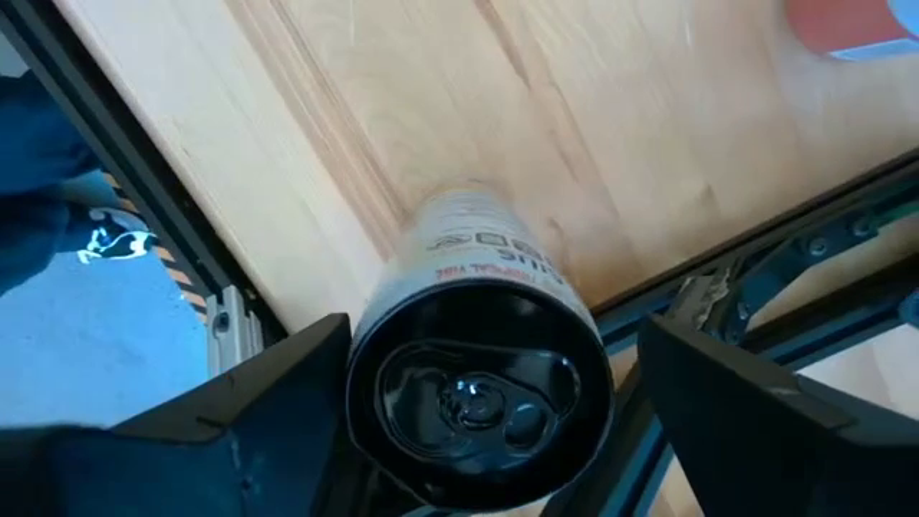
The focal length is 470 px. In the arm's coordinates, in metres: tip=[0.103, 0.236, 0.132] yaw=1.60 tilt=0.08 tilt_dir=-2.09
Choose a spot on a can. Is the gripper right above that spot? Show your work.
Can: pixel (480, 407)
Where the gripper would land: (504, 339)
Error right in the picture ≈ -0.005 m
Error up in the picture ≈ -0.006 m
Picture right, in the arm's axes = (cos(yaw), sin(yaw)) = (cos(1.60), sin(1.60)) = (-0.029, 1.000)
Picture up, in the arm's axes = (-sin(yaw), cos(yaw)) = (-1.000, -0.029)
Move = error right × picture right + error up × picture up = -0.005 × (-0.029, 1.000) + (-0.006) × (-1.000, -0.029) = (0.006, -0.005) m
Goal = tip + move = (0.103, 0.236) + (0.006, -0.005) = (0.109, 0.231) m
Length of the move = √(0.006² + (-0.005)²) = 0.008 m
Lined up (within 0.02 m)? 0.008 < 0.02, so yes
